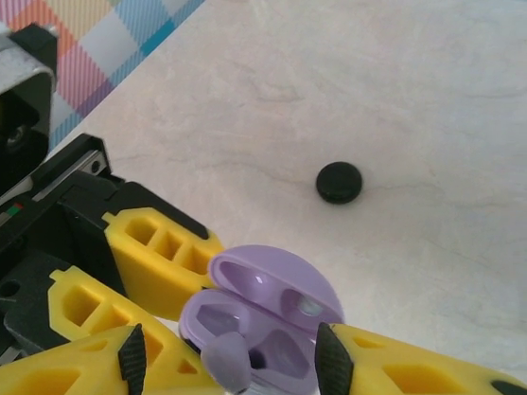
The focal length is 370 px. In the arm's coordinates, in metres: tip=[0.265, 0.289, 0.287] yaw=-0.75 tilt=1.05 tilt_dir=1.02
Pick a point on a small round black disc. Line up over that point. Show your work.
Small round black disc: pixel (339, 183)
Spot straight below the gripper: (249, 356)
Error right in the image ≈ 0.038 m
Error up in the image ≈ 0.205 m
Image right, in the arm's axes = (cos(yaw), sin(yaw)) = (cos(-0.75), sin(-0.75)) = (0.732, -0.682)
Image up, in the arm's axes = (-sin(yaw), cos(yaw)) = (0.682, 0.732)
Move = error right × image right + error up × image up = 0.038 × (0.732, -0.682) + 0.205 × (0.682, 0.732) = (0.168, 0.124) m
New position = tip + move = (0.265, 0.289) + (0.168, 0.124) = (0.433, 0.413) m
Distance to move = √(0.168² + 0.124²) = 0.209 m
Lined up already (within 0.02 m)? 0.209 ≥ 0.02, so no
